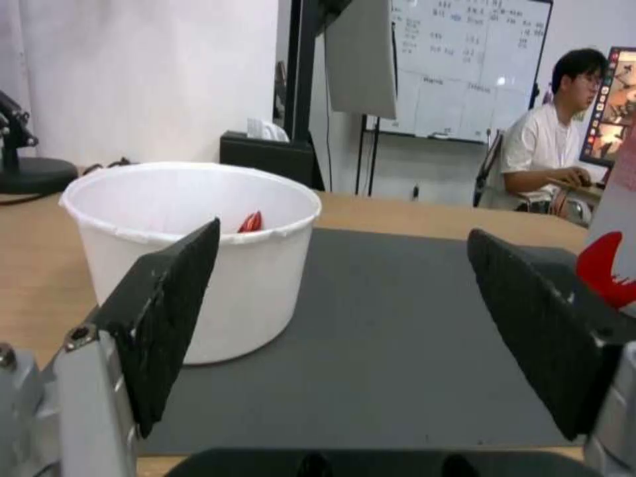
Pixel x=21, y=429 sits 67 millimeters from the camera.
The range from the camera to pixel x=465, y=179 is 3327 millimeters.
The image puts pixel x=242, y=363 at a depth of 291 millimeters.
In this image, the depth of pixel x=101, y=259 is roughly 247 millimeters.
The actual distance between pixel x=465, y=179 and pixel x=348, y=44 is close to 2065 millimeters.
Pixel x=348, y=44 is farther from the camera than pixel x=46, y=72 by 1111 millimeters.
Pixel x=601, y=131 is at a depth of 1353 millimeters.
